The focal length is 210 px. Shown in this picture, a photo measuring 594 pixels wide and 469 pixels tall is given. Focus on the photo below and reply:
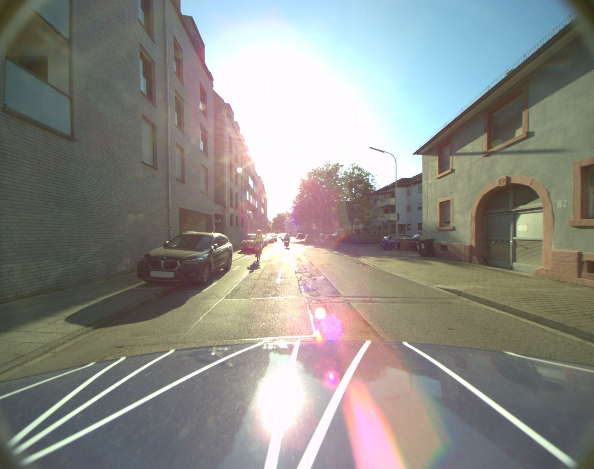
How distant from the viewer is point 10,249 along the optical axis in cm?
451

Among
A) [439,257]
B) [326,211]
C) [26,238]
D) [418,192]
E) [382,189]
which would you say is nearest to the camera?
[26,238]

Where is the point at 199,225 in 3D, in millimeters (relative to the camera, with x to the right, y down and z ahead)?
(-7949, -914, 16860)

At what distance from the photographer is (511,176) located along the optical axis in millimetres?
7391

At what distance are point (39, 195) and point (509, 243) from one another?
14.5 metres

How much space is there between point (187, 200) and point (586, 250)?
16116 millimetres

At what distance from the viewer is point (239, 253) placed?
17.5m

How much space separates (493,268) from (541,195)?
343cm

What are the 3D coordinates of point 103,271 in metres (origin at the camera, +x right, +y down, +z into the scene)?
(-6.33, 1.11, 6.78)

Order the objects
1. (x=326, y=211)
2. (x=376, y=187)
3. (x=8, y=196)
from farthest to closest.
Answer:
(x=376, y=187)
(x=326, y=211)
(x=8, y=196)

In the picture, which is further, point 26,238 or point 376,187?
point 376,187

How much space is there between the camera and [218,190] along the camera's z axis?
20.2m

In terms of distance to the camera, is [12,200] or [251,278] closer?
[12,200]

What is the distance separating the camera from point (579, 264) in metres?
5.41

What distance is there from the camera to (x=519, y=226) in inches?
292

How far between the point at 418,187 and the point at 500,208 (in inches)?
1163

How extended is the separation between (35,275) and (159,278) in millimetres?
2636

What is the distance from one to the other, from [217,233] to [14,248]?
14.1 m

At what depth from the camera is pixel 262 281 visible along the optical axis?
7393 mm

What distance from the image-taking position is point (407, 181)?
128ft

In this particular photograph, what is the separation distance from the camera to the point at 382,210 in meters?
41.5

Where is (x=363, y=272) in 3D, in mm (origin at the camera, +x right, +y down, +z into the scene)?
(2753, 1528, 8841)
